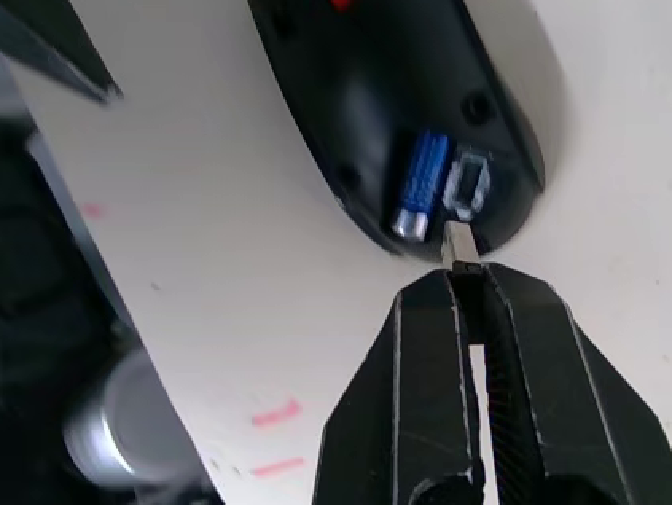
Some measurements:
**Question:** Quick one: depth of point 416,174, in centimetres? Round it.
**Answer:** 17

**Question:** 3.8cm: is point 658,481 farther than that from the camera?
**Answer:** yes

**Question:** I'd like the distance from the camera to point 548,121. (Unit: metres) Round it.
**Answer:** 0.18

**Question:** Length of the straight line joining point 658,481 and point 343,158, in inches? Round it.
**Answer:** 5

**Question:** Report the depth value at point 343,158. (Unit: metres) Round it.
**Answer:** 0.18

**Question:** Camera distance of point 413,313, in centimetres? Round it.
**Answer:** 8

